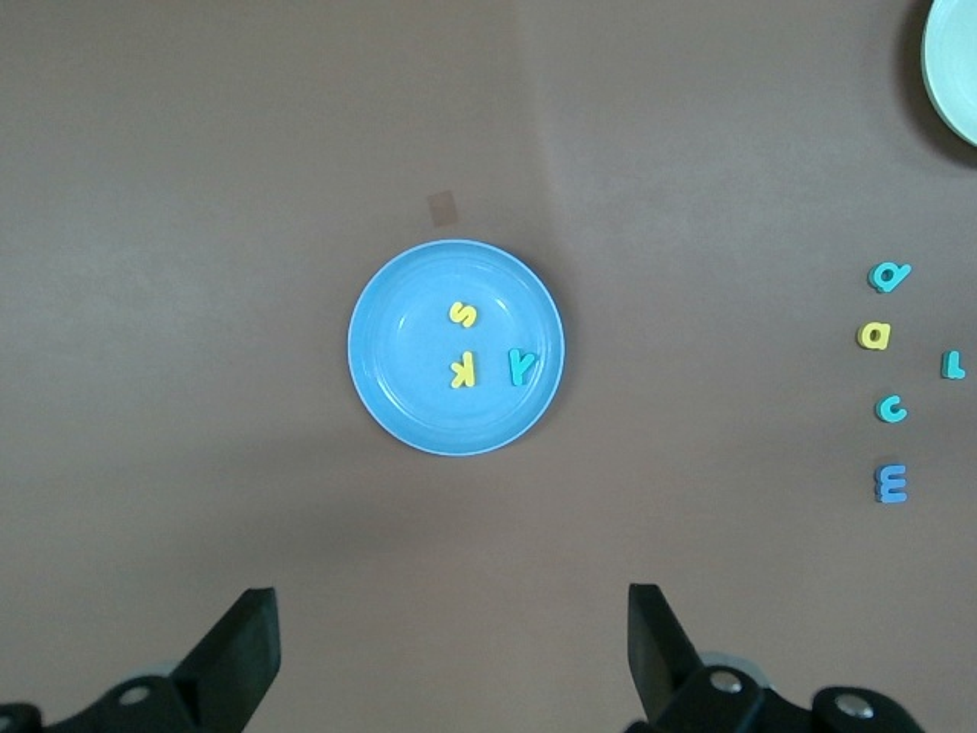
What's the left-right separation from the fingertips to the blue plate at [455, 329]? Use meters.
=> left by 0.026 m
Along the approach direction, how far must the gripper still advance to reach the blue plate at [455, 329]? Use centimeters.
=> 40.0 cm
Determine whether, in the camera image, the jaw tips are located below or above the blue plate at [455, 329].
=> below
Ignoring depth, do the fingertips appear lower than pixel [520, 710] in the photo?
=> no
